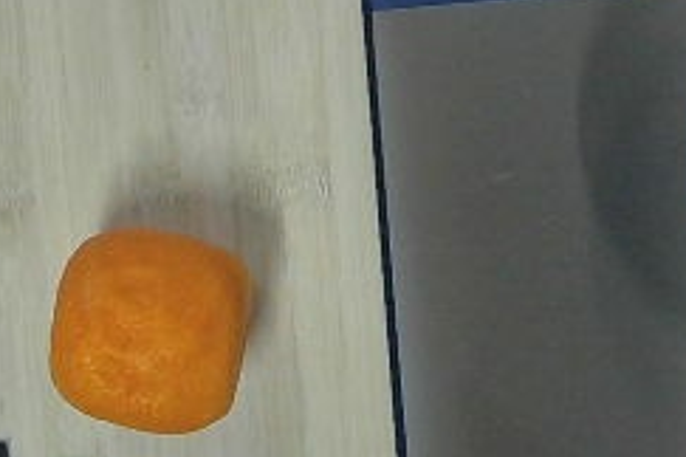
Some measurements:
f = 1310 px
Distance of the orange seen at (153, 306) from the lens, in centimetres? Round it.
It's about 47 centimetres away.
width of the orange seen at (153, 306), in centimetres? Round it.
It measures about 7 centimetres.
